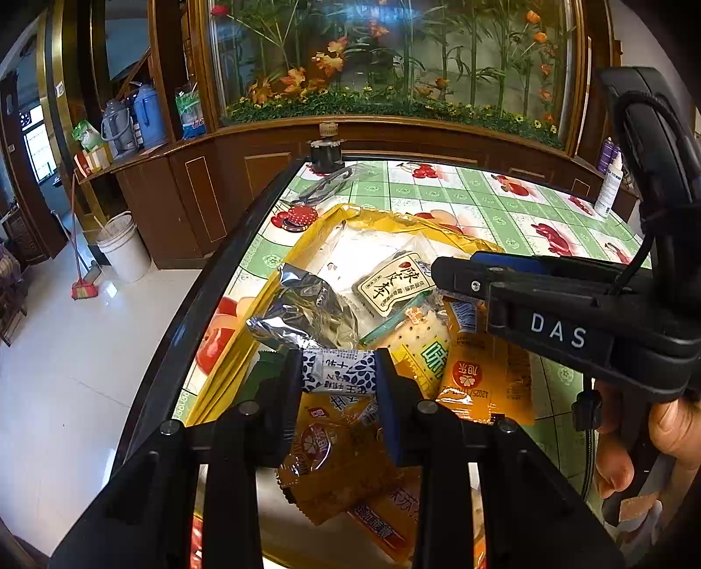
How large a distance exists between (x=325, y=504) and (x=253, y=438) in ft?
0.222

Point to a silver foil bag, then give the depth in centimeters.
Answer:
(302, 311), 15.4 centimeters

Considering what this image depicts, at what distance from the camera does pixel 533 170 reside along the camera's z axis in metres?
0.997

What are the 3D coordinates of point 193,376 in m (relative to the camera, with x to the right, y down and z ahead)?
(-0.112, 0.070, 0.182)

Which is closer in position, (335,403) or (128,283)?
(335,403)

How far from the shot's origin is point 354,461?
102mm

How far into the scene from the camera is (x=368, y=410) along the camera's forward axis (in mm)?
114

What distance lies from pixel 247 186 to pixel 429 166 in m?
1.016

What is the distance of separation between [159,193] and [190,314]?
1.247 metres

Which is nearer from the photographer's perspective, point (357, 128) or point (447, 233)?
point (447, 233)

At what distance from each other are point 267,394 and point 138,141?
1604 mm

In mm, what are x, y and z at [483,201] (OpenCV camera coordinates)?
(247, -142, 388)

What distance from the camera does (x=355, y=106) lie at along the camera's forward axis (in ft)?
3.231

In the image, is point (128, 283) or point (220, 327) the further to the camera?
point (128, 283)

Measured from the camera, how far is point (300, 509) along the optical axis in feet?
0.320

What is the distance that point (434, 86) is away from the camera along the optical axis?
0.887m

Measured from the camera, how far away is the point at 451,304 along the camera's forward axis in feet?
0.522

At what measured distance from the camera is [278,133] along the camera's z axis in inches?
40.80
